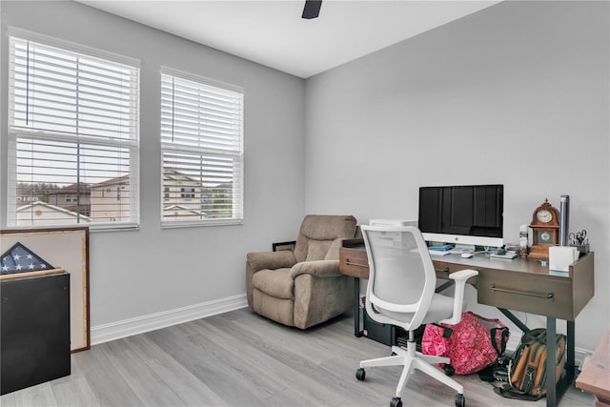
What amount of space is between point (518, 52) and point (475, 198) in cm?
118

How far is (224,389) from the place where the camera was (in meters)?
2.13

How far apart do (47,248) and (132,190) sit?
2.51 feet

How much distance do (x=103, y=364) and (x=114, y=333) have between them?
1.56ft

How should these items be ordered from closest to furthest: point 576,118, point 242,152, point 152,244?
point 576,118 → point 152,244 → point 242,152

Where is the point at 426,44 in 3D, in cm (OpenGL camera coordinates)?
(110, 144, -318)

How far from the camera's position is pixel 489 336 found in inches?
92.4

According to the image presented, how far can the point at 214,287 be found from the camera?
357 centimetres

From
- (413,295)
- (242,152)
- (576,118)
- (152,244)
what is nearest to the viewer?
(413,295)

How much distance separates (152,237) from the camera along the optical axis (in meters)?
3.14

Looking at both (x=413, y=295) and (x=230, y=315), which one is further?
(x=230, y=315)

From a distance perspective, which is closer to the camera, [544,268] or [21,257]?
[544,268]

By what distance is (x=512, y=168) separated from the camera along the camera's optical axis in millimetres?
2674

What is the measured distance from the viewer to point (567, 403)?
1970 millimetres

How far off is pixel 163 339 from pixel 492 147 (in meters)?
3.09

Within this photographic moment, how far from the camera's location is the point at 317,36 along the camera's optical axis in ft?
10.7

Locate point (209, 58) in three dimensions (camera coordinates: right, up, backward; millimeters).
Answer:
(-962, 1455, -3518)

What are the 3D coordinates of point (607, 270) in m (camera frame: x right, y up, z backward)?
(1.99, -0.44, -2.30)

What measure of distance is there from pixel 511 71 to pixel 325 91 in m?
2.00

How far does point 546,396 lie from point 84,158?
352cm

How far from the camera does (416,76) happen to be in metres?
3.26

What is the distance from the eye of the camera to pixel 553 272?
6.26 feet
